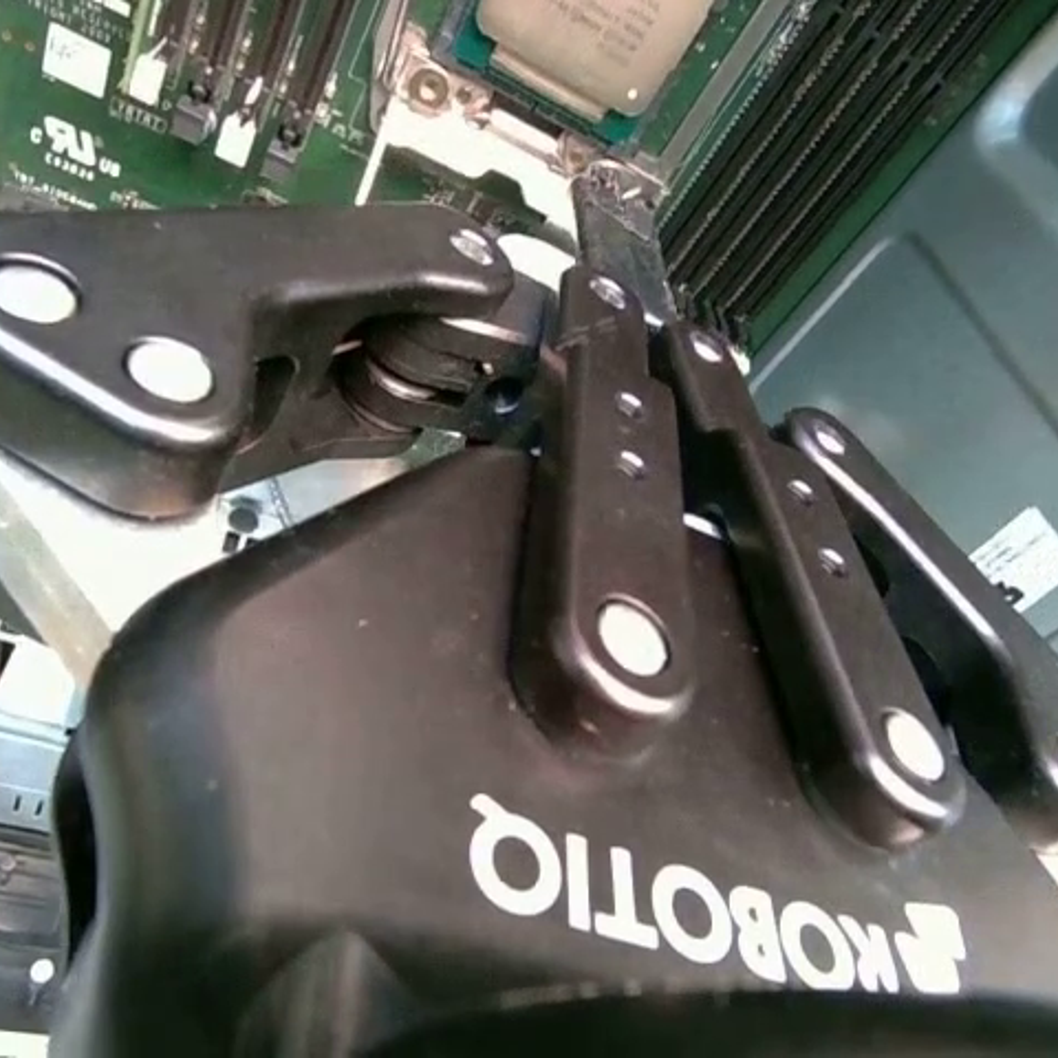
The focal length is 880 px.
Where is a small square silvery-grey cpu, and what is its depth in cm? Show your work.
Pixel: (600, 56)
Edge pixels: (492, 59), (679, 59)
Span in pixels = 679 - 492 = 187 px
Actual span: about 4.0 cm
Depth = focal length * actual span / span in pixels = 880 * 4.0 / 187 = 18.8 cm
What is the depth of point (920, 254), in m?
0.21
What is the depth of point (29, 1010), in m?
0.25
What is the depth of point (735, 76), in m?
0.20
